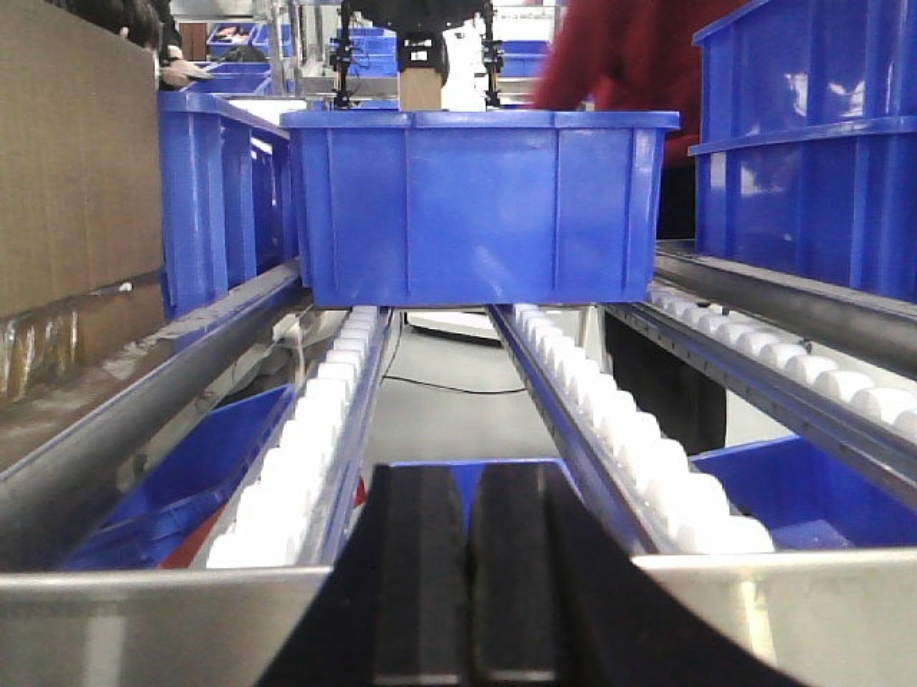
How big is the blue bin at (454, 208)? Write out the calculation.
Actual size ≈ 33.1 cm
Opposite edges: (305, 209), (657, 207)
Size in pixels = √((657 - 305)² + (209 - 207)²) = 352 px
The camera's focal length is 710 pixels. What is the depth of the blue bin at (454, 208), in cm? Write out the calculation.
Depth = focal length × actual size / size in pixels = 710 × 33.1 / 352 = 66.8 cm
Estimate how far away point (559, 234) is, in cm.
65.6
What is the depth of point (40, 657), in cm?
18.1
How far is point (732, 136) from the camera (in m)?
0.766
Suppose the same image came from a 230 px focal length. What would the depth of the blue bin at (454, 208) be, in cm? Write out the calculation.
Depth = focal length × actual size / size in pixels = 230 × 33.1 / 352 = 21.6 cm
